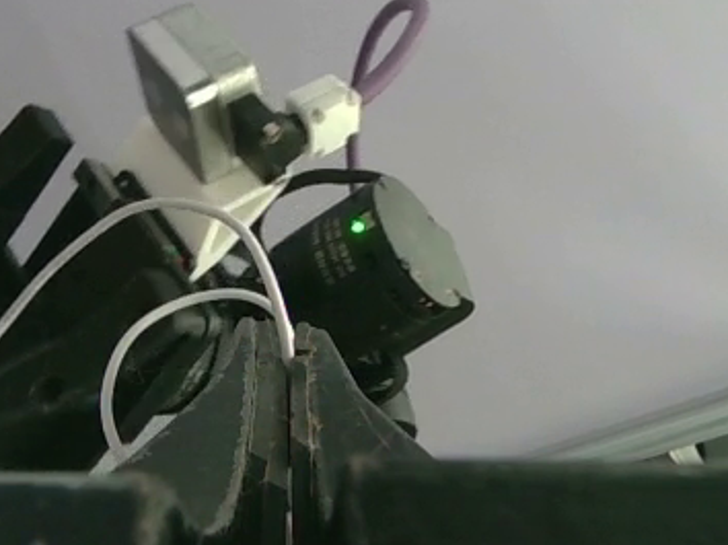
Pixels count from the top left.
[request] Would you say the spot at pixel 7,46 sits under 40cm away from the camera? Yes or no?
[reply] no
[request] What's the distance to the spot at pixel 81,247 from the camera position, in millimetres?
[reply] approx. 250mm
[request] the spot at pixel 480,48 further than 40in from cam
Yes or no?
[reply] no
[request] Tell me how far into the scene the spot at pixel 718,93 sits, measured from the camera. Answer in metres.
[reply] approx. 0.729m
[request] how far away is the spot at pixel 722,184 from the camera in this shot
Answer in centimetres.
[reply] approx. 75.6cm
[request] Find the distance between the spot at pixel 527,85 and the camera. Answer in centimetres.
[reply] approx. 72.9cm
